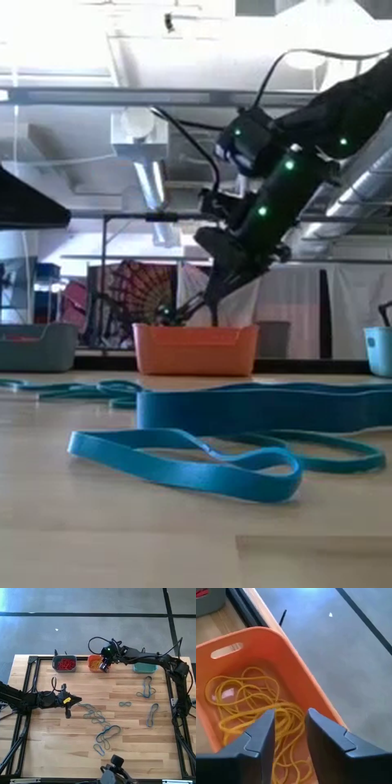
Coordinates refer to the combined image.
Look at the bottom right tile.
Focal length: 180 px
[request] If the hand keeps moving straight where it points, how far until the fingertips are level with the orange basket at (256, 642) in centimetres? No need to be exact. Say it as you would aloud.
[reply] nine centimetres
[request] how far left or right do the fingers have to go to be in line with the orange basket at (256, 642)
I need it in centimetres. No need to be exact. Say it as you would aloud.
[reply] three centimetres left
